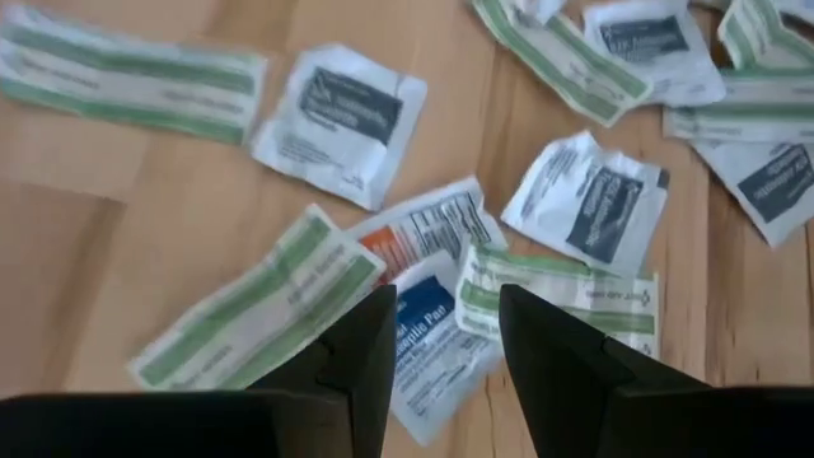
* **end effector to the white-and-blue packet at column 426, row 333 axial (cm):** 2.3
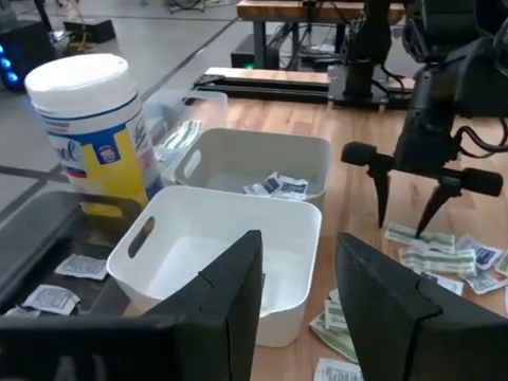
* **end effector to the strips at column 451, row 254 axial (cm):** 26.8
